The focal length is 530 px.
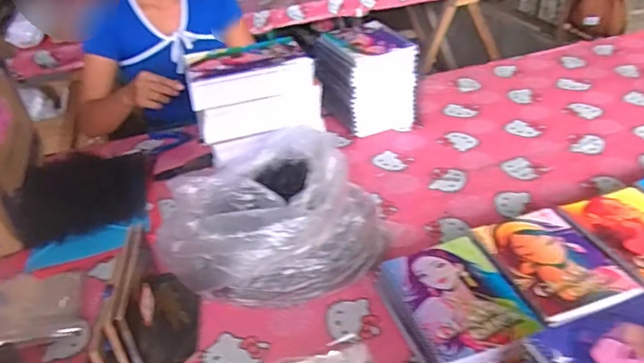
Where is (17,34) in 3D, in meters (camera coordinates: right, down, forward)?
(-1.231, -0.595, 2.146)

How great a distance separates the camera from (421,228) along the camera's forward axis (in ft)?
3.098

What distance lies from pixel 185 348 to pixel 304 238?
24.5 cm

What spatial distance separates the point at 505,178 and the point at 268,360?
0.598m

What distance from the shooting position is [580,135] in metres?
1.176

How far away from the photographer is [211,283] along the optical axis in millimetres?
750

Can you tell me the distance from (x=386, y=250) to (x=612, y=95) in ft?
2.686

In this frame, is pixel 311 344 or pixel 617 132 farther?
pixel 617 132

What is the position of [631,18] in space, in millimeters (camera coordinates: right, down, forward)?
(1436, -754, 2463)

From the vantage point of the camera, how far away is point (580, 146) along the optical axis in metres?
1.140

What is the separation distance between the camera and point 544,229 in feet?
2.814

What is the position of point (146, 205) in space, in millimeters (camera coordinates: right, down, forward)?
(-351, 49, 1063)

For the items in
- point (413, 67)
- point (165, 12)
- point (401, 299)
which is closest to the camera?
point (401, 299)

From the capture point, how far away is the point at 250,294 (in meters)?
0.772

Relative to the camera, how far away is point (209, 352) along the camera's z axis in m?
0.752

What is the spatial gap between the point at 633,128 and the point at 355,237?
0.779 m

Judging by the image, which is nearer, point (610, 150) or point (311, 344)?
point (311, 344)

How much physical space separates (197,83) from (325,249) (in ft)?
1.111

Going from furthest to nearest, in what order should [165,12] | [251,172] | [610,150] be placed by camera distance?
1. [165,12]
2. [610,150]
3. [251,172]

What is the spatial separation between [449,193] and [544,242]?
24.0 cm

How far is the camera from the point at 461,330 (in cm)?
69.8

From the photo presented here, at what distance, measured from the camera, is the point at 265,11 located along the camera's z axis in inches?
91.13

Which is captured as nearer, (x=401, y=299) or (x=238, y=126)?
(x=401, y=299)
